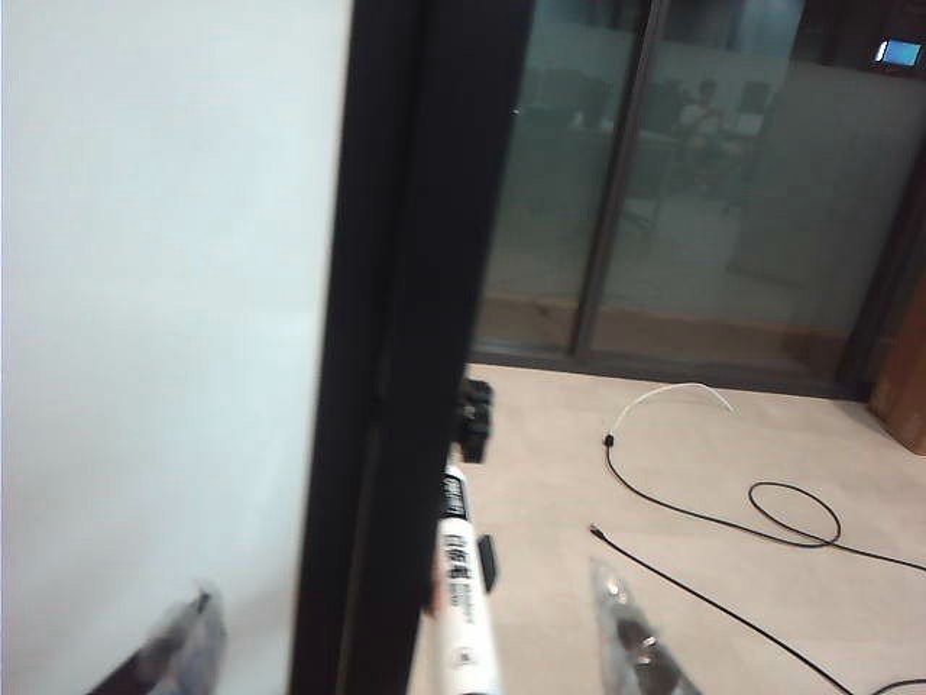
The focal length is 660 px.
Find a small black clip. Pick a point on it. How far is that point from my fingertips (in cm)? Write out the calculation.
Where the fingertips would meet: pixel (409, 601), depth: about 9.6 cm
Small black clip: pixel (475, 416), depth: about 18.0 cm
Ahead = object depth - fingertip depth = 18.0 - 9.6 = 8.4 cm
Right of the fingertips: about 1.0 cm
Down from the fingertips: about -1.8 cm
Distance = sqrt(ahead^2 + right^2 + down^2) = sqrt(8.4^2 + 1.0^2 + (-1.8)^2) = 8.6 cm
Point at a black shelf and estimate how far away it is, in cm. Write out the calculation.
Pixel: (413, 435)
Edges: (325, 335), (469, 355)
Apparent size = sqrt((469 - 325)^2 + (355 - 335)^2) = 145 px
Physical size: about 3.7 cm
Distance = focal length * physical size / apparent size = 660 * 3.7 / 145 = 16.8 cm
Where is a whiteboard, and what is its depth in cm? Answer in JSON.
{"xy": [159, 290], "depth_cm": 16.1}
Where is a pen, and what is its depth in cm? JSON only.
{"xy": [463, 592], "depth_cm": 18.5}
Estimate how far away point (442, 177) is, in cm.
14.4
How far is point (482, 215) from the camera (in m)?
0.15
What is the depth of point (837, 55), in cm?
205.6
